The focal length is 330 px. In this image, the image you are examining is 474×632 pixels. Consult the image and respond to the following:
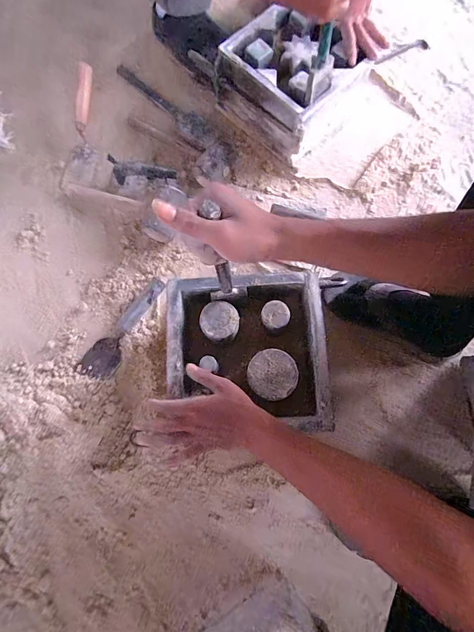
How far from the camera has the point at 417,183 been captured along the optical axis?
2.240ft

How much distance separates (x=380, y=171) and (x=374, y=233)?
46.6cm

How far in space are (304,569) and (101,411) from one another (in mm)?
427

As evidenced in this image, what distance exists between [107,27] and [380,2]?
69.3 cm

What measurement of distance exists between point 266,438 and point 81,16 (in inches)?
46.24

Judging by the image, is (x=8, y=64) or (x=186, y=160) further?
(x=8, y=64)

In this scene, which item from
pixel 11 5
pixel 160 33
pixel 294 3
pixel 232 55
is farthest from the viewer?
pixel 11 5

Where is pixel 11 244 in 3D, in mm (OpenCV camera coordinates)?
(-471, -150, 680)

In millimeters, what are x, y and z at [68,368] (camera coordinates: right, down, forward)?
(-316, 99, 609)

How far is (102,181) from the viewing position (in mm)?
726

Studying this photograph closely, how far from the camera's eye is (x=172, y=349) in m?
0.496

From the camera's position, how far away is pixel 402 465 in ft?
1.802

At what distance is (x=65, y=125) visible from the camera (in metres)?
0.755

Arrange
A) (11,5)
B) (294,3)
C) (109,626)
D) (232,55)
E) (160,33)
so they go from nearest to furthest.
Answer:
1. (294,3)
2. (109,626)
3. (232,55)
4. (160,33)
5. (11,5)

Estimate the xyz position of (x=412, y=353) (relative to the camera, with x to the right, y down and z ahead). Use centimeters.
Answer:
(32.1, 6.8, 59.5)

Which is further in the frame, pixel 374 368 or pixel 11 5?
pixel 11 5

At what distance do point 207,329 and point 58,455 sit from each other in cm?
32.8

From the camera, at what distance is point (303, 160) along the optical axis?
27.01 inches

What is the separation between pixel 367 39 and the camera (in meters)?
0.613

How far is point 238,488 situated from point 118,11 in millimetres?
1126

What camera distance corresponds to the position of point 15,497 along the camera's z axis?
537 millimetres

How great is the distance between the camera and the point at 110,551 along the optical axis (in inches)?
21.28

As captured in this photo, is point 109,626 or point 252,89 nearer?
point 109,626
